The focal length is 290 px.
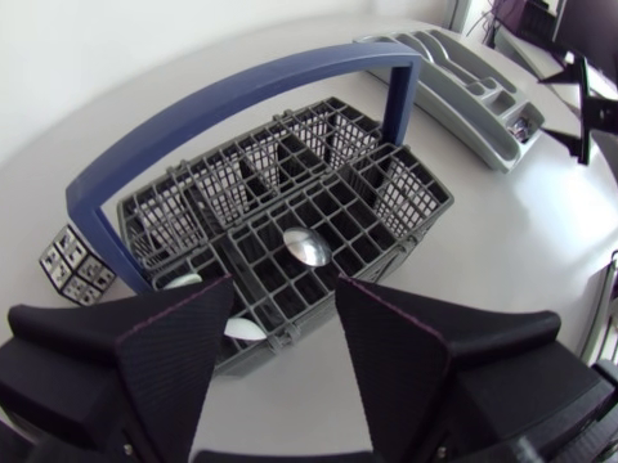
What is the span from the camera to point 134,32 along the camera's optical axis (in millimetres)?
415

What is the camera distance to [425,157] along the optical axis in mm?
387

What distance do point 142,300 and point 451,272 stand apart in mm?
316

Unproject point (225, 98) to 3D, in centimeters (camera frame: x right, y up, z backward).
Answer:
(-3.2, 5.1, -10.1)

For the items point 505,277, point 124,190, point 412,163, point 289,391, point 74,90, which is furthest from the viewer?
point 74,90

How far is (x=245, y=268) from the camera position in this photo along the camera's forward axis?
0.558 ft

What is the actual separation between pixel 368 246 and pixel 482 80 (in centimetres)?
53.1

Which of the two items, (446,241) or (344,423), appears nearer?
(344,423)

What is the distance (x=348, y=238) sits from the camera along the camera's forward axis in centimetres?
19.0

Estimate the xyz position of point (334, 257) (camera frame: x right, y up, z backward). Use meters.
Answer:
(0.015, -0.016, -0.176)

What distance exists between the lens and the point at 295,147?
0.227m

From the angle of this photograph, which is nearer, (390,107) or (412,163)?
(390,107)

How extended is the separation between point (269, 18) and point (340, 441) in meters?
0.831

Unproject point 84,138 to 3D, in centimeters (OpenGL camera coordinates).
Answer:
(-40.6, 16.4, -39.5)

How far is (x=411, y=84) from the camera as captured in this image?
17.0 centimetres

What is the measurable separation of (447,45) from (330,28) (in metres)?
0.295

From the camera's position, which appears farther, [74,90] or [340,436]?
[74,90]

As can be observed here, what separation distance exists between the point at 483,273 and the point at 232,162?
0.983 feet

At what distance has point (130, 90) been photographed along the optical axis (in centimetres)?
46.3

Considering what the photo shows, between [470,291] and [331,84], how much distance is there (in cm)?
39.8

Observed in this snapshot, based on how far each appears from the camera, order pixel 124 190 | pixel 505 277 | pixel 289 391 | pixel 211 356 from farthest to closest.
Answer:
pixel 124 190
pixel 505 277
pixel 289 391
pixel 211 356

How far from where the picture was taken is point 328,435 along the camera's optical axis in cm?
21.9

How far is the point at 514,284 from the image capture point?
0.294 m
